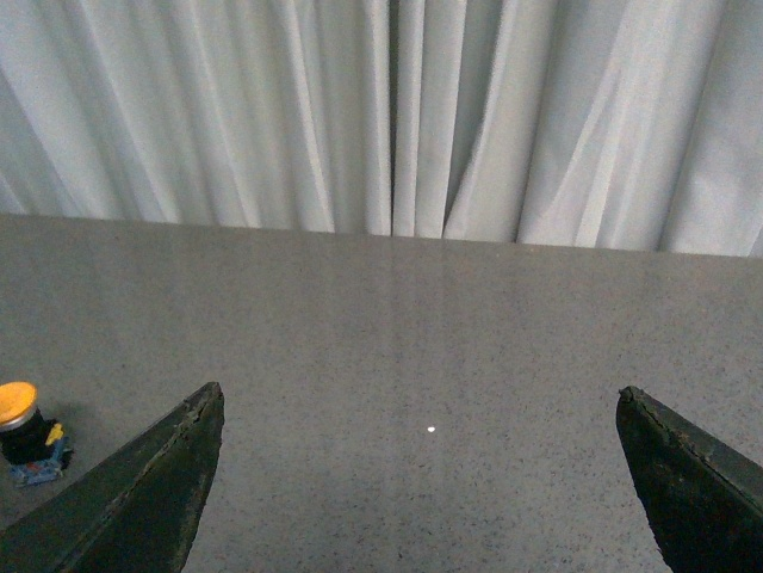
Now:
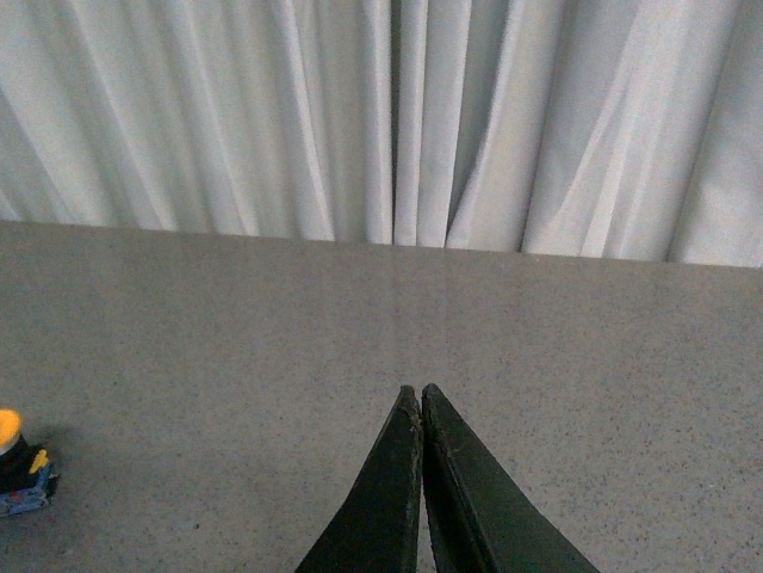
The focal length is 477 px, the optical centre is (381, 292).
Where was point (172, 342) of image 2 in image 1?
[177, 327]
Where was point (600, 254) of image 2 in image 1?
[592, 245]
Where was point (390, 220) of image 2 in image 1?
[389, 212]
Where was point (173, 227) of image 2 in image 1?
[177, 219]
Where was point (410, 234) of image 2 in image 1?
[409, 226]
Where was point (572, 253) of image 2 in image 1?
[566, 244]
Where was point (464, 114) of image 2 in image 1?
[460, 107]
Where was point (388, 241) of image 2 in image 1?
[386, 233]
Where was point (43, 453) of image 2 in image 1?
[58, 426]
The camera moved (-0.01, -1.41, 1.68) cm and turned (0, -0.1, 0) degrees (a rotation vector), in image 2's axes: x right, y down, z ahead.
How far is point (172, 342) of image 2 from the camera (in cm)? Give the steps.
In image 1: (177, 327)
Lens distortion: small
Without the rotation = (177, 327) rotated by (0, 0.1, 0) degrees = (178, 327)
Disparity in y = 327 - 342 = -15 px
Pixels from centre = 327 - 292 = 35 px
Depth = (focal length × move down - pixels from centre × move ahead) / disparity = (477 × (-1.41) - 35 × 1.68) / (-15) = (-672.57 - 58.8) / (-15) = -731.37 / (-15) = 48.8 cm
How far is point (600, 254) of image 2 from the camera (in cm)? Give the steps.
In image 1: (592, 245)
Lens distortion: small
Without the rotation = (592, 245) rotated by (0, 0.1, 0) degrees = (593, 245)
Disparity in y = 245 - 254 = -9 px, too small to triangulate
Depth by eye ≈ 60.5 cm
